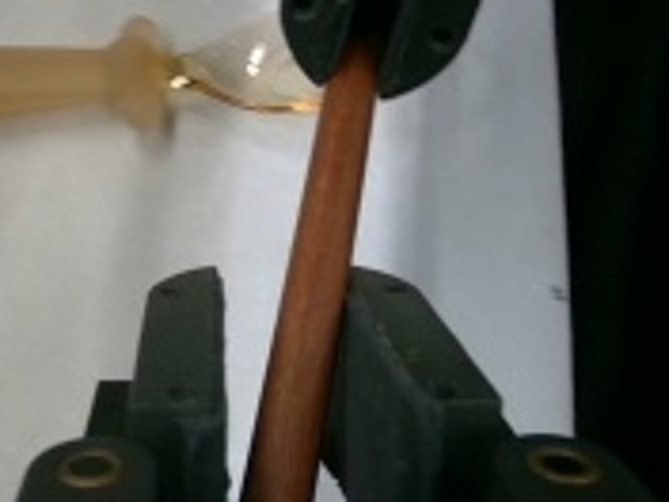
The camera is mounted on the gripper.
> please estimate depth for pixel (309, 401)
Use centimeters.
roughly 8.7 centimeters
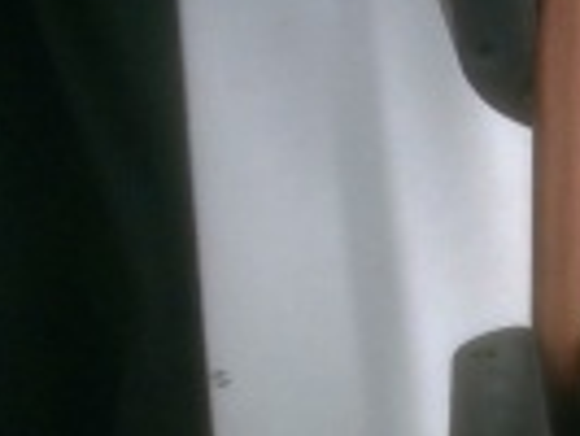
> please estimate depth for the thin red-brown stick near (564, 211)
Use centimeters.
roughly 8.7 centimeters
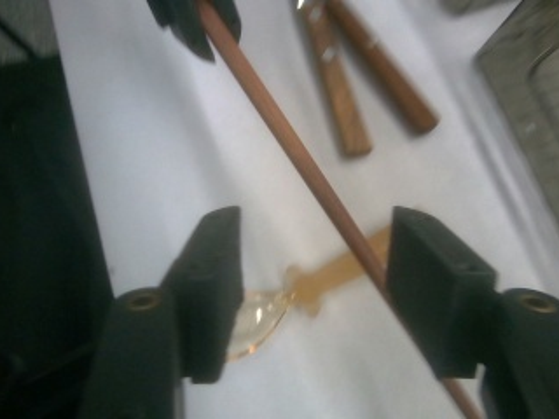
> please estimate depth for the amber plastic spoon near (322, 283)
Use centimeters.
roughly 19.1 centimeters
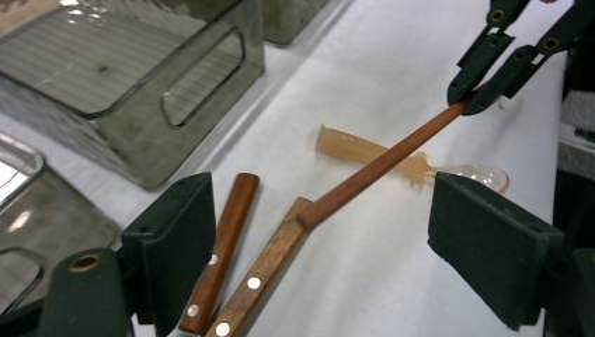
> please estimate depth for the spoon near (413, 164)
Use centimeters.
roughly 21.1 centimeters
